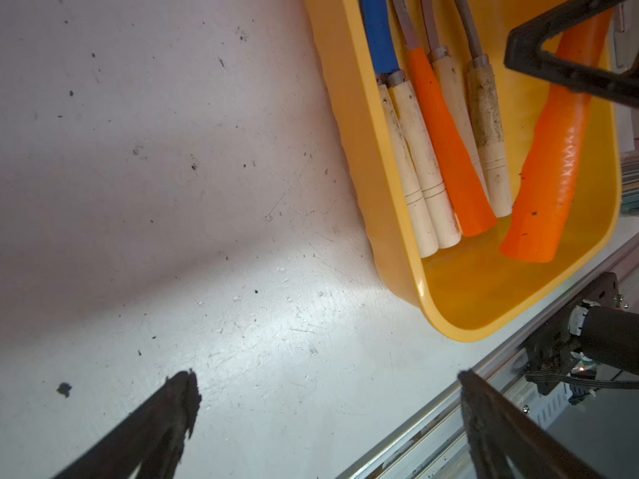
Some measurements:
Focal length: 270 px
Do you think the orange-handled sickle at x=551, y=166 or the point at x=444, y=190 is closer to the camera? Answer in JSON.
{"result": "orange-handled sickle at x=551, y=166"}
Between the point at x=569, y=77 and the orange-handled sickle at x=551, y=166, how far is it? (in centimeters) Answer in JSON.
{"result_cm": 4}
How far off is the point at x=261, y=194 from whoever took this picture? (in centimeters) Answer in JSON.
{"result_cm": 18}
In this picture, how far from the camera is the point at x=461, y=300? (in centimeters) Answer in JSON.
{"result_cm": 20}
camera distance: the point at x=124, y=416 less than the point at x=569, y=77? Answer in JSON.
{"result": false}
70 cm: is the point at x=634, y=266 farther than that from the camera? Answer in JSON.
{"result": false}
The point at x=79, y=104 — depth? (in centimeters) Answer in JSON.
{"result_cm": 14}
